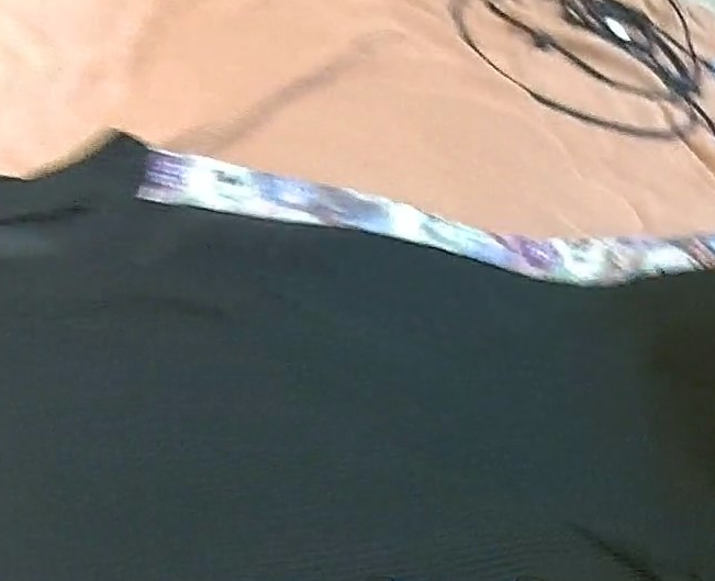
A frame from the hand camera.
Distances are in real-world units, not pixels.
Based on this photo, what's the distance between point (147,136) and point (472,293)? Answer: 16.3 centimetres
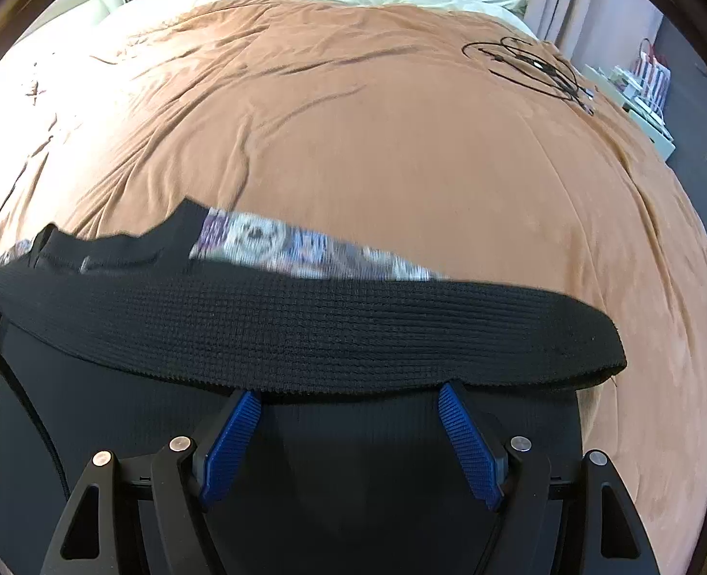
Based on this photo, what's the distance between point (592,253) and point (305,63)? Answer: 34.8 centimetres
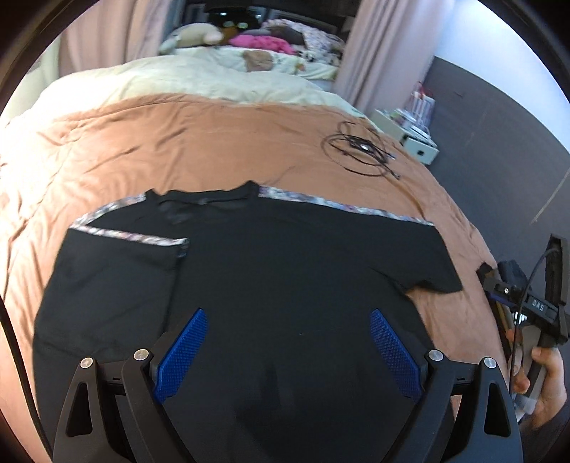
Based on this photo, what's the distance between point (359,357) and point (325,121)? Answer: 67.2 centimetres
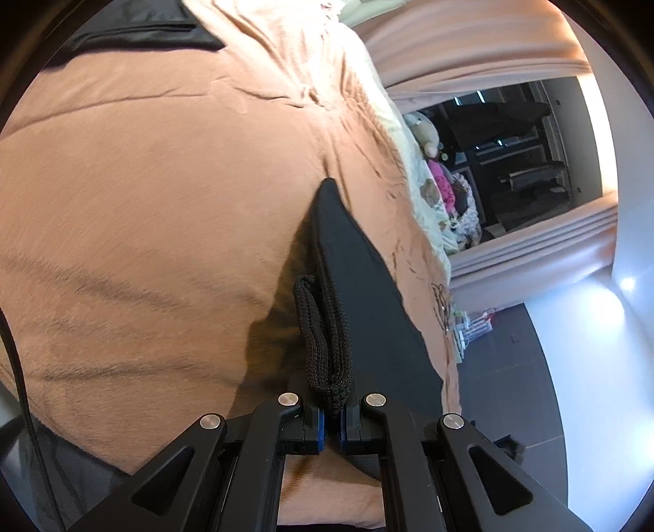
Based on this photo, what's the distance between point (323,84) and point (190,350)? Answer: 71.7 centimetres
